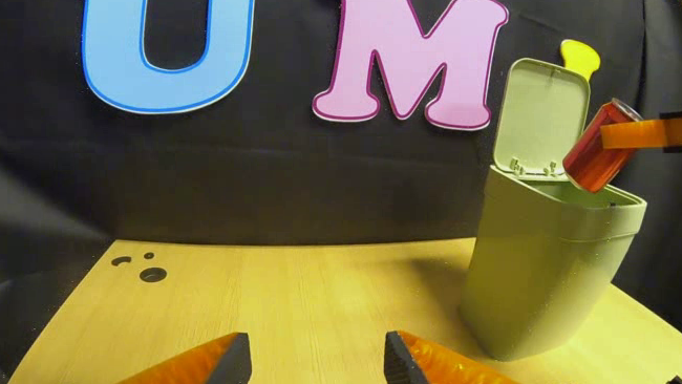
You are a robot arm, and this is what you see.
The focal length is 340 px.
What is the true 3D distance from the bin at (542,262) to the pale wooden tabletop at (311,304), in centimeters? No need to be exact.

35 centimeters

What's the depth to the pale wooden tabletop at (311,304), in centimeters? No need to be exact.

51 centimeters

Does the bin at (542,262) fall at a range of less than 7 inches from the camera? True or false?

false

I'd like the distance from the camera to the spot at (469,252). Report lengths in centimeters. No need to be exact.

71 centimeters

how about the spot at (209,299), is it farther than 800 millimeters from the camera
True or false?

false

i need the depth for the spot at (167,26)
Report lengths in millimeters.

387 millimeters

